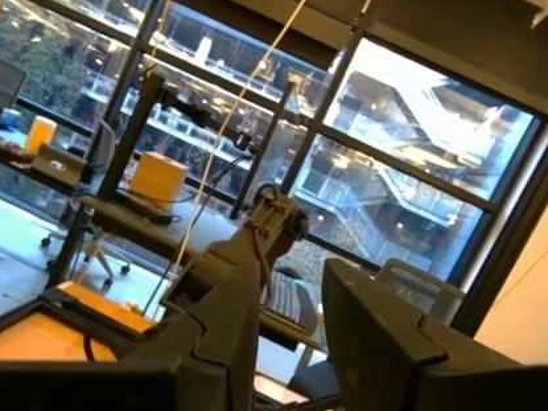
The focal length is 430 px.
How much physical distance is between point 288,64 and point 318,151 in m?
0.743

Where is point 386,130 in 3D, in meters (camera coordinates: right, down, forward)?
(0.908, -0.613, 3.551)

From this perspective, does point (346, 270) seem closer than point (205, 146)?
Yes

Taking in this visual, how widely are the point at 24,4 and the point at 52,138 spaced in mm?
2035

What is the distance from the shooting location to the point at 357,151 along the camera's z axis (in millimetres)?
3566

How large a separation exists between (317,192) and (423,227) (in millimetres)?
921

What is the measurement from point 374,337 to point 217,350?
0.026m

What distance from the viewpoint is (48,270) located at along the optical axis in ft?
9.252

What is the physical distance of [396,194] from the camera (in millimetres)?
3594

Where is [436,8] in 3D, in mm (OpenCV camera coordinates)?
(1244, -1514, 3362)

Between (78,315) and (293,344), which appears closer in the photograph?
(78,315)

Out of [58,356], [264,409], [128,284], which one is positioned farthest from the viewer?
[128,284]

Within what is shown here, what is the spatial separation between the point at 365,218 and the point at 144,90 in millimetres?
2691

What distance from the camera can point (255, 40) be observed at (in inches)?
133.68

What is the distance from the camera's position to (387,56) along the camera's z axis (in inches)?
137.68

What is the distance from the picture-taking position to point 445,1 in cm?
335.6

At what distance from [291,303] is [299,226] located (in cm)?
73.7

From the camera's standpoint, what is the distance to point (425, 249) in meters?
3.637

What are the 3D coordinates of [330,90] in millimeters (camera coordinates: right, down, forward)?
(450, -923, 3475)

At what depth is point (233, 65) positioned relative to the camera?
3.418 m

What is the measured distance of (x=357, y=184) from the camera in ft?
11.774

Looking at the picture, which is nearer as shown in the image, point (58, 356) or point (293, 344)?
point (58, 356)

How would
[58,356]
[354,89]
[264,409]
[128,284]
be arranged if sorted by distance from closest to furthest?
[58,356], [264,409], [128,284], [354,89]
